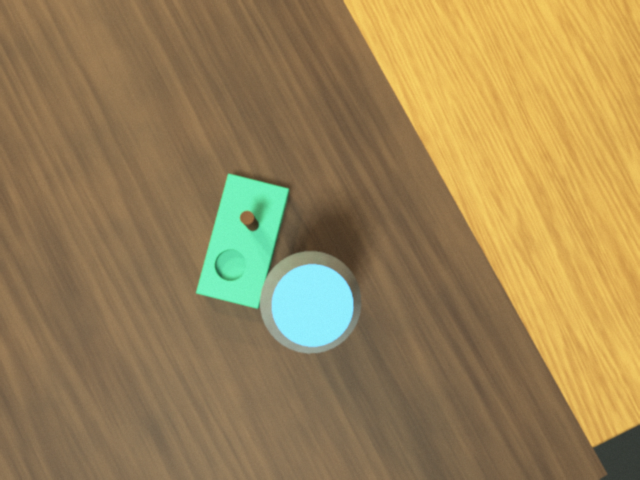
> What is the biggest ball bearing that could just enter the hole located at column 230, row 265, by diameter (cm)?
Approximately 1.9 cm
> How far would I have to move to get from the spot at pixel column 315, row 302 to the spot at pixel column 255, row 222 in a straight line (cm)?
Approximately 10.5 cm
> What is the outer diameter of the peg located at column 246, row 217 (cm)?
Approximately 0.7 cm
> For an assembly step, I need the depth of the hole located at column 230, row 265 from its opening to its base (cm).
Approximately 0.6 cm
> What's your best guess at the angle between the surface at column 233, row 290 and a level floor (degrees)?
Approximately 0°
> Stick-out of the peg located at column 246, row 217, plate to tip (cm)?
Approximately 3.4 cm
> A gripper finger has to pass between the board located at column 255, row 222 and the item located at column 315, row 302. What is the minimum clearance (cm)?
Approximately 0.5 cm
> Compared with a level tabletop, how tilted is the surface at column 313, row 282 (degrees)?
Approximately 0°
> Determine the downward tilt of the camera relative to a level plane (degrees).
Approximately 85°
